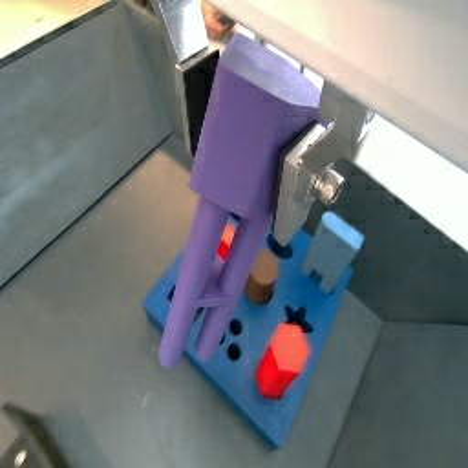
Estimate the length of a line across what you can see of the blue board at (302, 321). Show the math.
Actual size ≈ 23.2 cm
Edges: (225, 395), (349, 277)
Apparent size = √((349 − 225)² + (395 − 277)²) = 171 px
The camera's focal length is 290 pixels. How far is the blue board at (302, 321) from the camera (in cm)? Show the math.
Distance from the camera = focal length × actual size / apparent size = 290 × 23.2 / 171 = 39.3 cm
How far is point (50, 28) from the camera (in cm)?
47.9
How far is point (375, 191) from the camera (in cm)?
39.8
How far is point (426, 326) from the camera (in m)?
0.417
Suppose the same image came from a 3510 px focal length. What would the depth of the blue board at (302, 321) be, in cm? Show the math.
Distance from the camera = focal length × actual size / apparent size = 3510 × 23.2 / 171 = 476.2 cm
